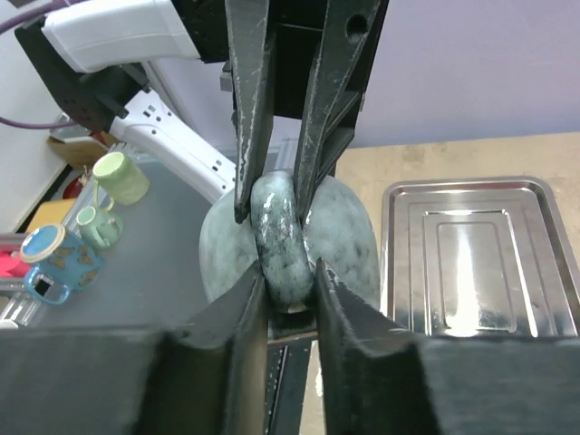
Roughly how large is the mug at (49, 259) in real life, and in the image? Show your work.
Physical size ≈ 13.2 cm
Endpoints: (27, 237), (80, 290)
Apparent size = sqrt((80 - 27)^2 + (290 - 237)^2) = 75 px
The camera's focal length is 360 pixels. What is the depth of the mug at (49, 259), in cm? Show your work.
Depth = focal length * physical size / apparent size = 360 * 13.2 / 75 = 63.4 cm
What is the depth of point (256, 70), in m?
0.14
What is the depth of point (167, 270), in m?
0.66
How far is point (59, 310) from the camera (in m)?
0.67
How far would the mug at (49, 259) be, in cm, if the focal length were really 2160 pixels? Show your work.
Depth = focal length * physical size / apparent size = 2160 * 13.2 / 75 = 380.2 cm
